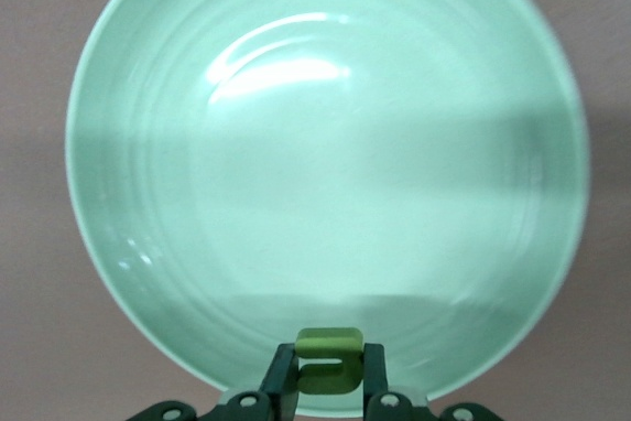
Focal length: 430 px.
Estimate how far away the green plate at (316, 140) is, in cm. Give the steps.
Real span: about 19.8 cm
Opposite edges: (68, 175), (587, 175)
Span in pixels = 587 - 68 = 519 px
Depth = focal length * real span / span in pixels = 430 * 19.8 / 519 = 16.4 cm
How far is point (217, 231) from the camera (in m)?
0.197
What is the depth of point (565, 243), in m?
0.154
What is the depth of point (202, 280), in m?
0.203
